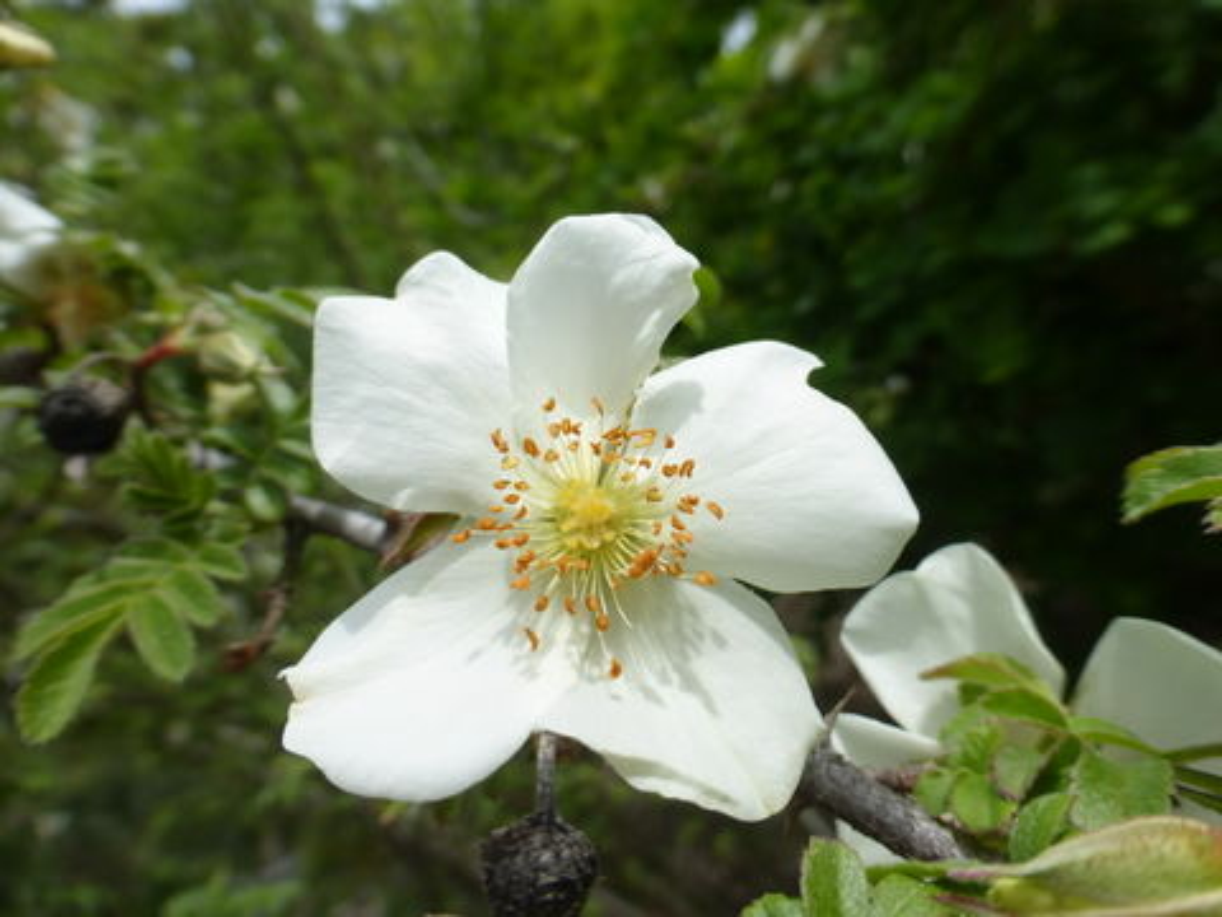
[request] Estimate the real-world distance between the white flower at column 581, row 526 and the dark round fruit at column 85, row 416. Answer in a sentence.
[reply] Between the white flower at column 581, row 526 and the dark round fruit at column 85, row 416, the distance is 4.5 cm.
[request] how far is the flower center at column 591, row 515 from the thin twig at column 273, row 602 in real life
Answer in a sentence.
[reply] A string stretched from the thin twig at column 273, row 602 to the flower center at column 591, row 515 would measure 3.2 cm.
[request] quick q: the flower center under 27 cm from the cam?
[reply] Yes
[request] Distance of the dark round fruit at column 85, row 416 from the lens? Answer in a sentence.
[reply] The dark round fruit at column 85, row 416 appears at a camera distance of 13.3 cm.
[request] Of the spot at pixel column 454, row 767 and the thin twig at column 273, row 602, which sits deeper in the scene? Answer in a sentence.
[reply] Between the spot at pixel column 454, row 767 and the thin twig at column 273, row 602, the greater distance from the camera belongs to the thin twig at column 273, row 602.
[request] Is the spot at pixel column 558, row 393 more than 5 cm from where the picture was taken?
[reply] Yes
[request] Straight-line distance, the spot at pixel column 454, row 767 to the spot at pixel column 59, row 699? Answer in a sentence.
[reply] Measured point to point, the spot at pixel column 454, row 767 and the spot at pixel column 59, row 699 are 3.9 cm apart.
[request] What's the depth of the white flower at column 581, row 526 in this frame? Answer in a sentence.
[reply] The distance from the camera to the white flower at column 581, row 526 comes out to 12.5 cm.
